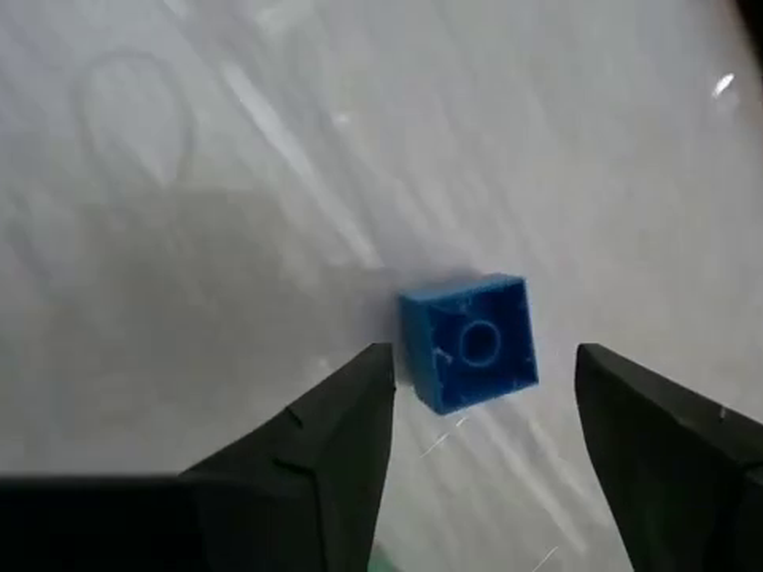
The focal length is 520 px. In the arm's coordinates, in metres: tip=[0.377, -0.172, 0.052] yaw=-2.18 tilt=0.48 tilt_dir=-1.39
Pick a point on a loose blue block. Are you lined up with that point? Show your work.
Loose blue block: pixel (468, 343)
Spot straight below the gripper: (426, 353)
Gap right in the image ≈ 0.013 m
Gap up in the image ≈ 0.002 m
Image right, in the arm's axes = (cos(yaw), sin(yaw)) = (cos(-2.18), sin(-2.18)) = (-0.572, -0.820)
Image up, in the arm's axes = (-sin(yaw), cos(yaw)) = (0.820, -0.572)
Move = gap right × image right + gap up × image up = 0.013 × (-0.572, -0.820) + 0.002 × (0.820, -0.572) = (-0.006, -0.012) m
New position = tip + move = (0.377, -0.172) + (-0.006, -0.012) = (0.371, -0.184) m
Length of the move = √((-0.006)² + (-0.012)²) = 0.013 m
Lined up (within 0.02 m)? 0.013 < 0.02, so yes
